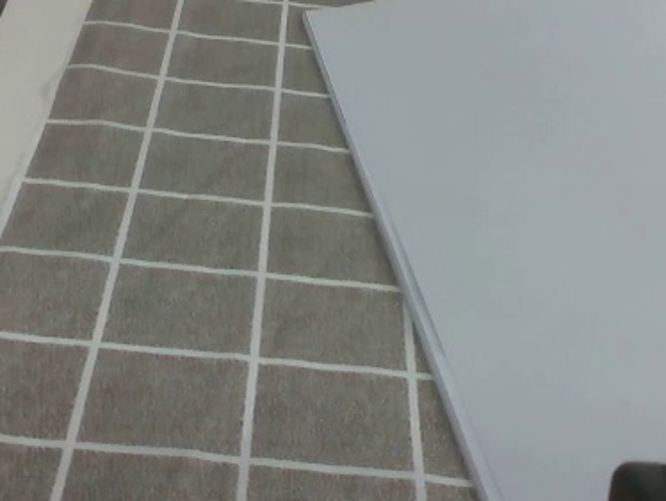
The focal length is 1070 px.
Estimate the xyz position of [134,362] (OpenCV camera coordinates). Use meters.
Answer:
(-0.059, 0.034, 0.318)

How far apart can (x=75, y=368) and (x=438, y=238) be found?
13.4 centimetres

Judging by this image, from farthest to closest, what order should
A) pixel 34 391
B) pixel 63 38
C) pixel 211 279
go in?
pixel 63 38
pixel 211 279
pixel 34 391

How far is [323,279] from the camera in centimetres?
35.8

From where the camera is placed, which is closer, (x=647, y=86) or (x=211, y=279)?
(x=211, y=279)

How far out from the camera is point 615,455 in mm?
306

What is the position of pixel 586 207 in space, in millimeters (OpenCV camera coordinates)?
(89, -15, 385)

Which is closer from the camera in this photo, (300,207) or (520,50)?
(300,207)

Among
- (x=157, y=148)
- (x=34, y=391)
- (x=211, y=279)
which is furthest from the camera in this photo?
(x=157, y=148)

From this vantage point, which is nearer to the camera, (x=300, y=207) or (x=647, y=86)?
(x=300, y=207)

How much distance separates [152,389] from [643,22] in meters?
0.292

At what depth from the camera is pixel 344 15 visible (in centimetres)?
49.7

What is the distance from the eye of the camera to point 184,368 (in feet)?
1.046

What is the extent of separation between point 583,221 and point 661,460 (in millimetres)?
102

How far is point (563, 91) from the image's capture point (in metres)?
0.445

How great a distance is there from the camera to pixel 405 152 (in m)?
0.413

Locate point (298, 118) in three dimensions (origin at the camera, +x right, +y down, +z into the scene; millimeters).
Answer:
(-14, -53, 433)

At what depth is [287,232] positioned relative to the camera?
0.375m

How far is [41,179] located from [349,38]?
16.4 centimetres

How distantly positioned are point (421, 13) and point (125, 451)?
27.9cm

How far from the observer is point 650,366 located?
0.328m

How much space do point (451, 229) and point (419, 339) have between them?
0.054 metres

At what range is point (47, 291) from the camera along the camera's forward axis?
1.108 ft
